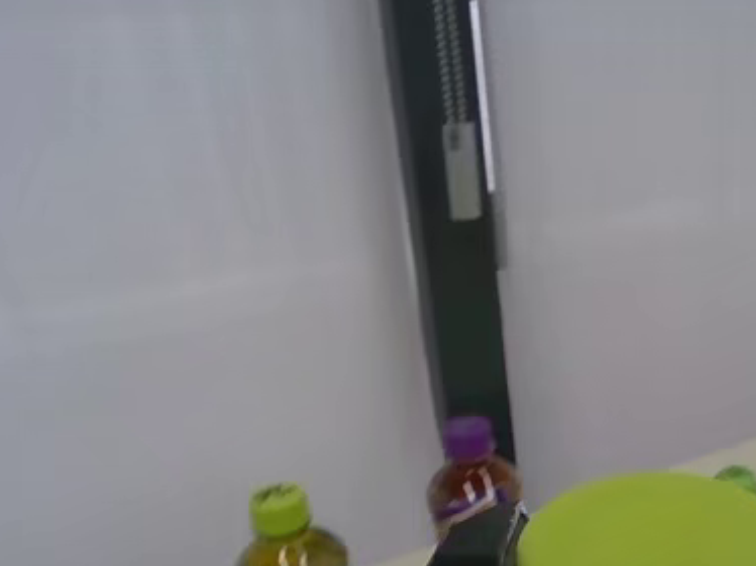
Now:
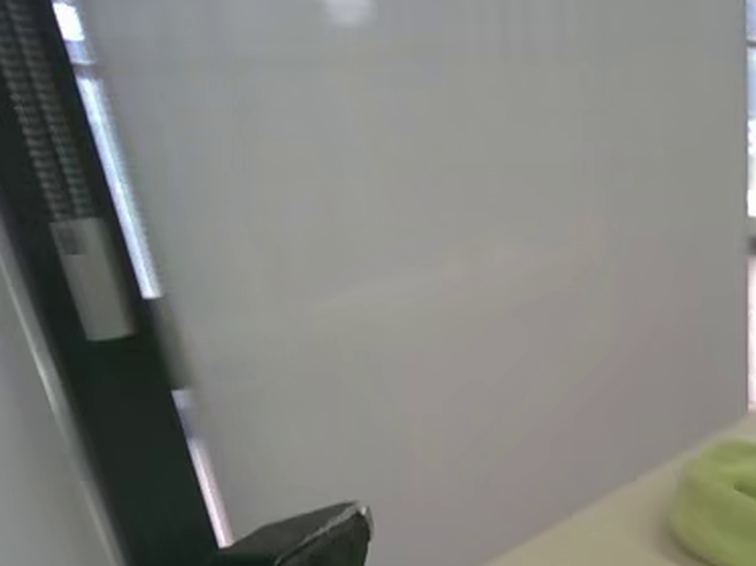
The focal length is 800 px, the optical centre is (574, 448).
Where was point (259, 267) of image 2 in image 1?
[574, 174]
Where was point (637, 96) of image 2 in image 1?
out of view
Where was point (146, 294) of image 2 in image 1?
[489, 188]
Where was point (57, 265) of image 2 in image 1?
[441, 158]
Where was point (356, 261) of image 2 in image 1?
[650, 176]
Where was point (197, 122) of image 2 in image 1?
[548, 48]
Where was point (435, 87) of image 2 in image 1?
[741, 24]
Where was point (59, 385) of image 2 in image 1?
[419, 252]
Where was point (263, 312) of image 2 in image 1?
[571, 212]
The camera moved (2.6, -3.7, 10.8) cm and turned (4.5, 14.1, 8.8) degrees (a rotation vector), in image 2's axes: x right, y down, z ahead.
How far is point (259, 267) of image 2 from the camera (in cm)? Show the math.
Match in image 1: (574, 174)
Lens distortion: small
Corrected for the turn = (574, 174) rotated by (-4.5, -14.1, -8.8) degrees = (338, 252)
Parallax in x = 338 - 259 = 79 px
Pixels from centre = 338 - 574 = -236 px
Depth = (focal length * move right - pixels from centre * move ahead) / parallax = (800 * 2.6 - (-236) * 10.8) / 79 = (2080 - (-2548.8)) / 79 = 4628.8 / 79 = 58.6 cm
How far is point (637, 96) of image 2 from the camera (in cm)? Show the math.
Match in image 1: out of view, so can't triangulate
Estimated depth ≈ 77.5 cm
